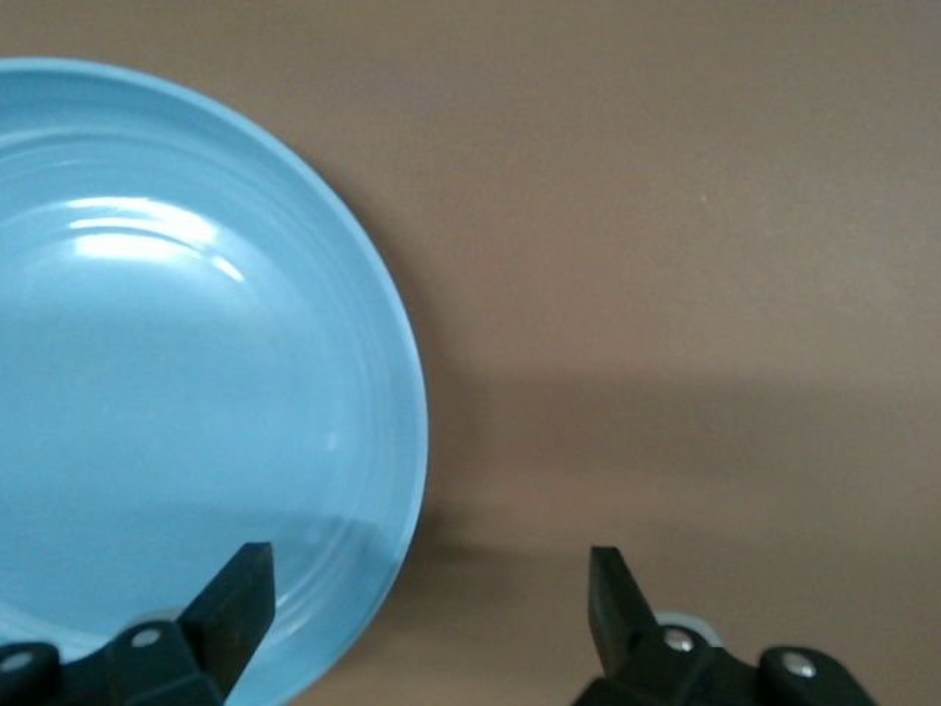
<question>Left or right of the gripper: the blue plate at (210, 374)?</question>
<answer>Left</answer>
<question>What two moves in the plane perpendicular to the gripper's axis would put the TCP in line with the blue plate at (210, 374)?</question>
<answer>Left by 2.8in, up by 2.0in</answer>
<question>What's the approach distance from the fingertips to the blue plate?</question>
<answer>0.9in</answer>
